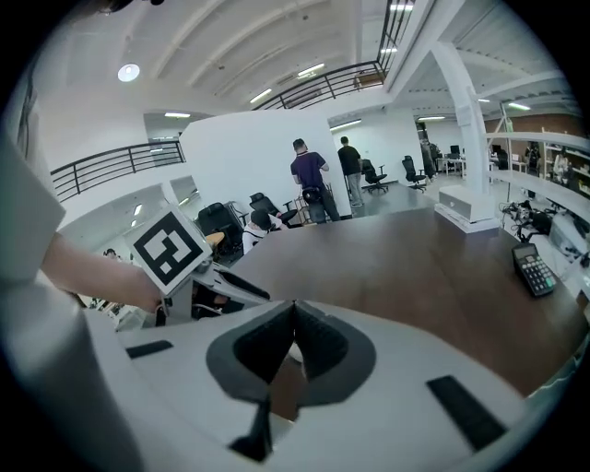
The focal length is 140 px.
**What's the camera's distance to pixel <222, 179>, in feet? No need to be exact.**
10 feet

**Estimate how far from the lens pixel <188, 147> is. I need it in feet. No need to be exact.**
10 feet

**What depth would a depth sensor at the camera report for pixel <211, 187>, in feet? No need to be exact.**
11 feet

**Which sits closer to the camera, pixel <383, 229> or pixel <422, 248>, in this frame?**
pixel <422, 248>

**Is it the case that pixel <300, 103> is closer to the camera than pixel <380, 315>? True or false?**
false

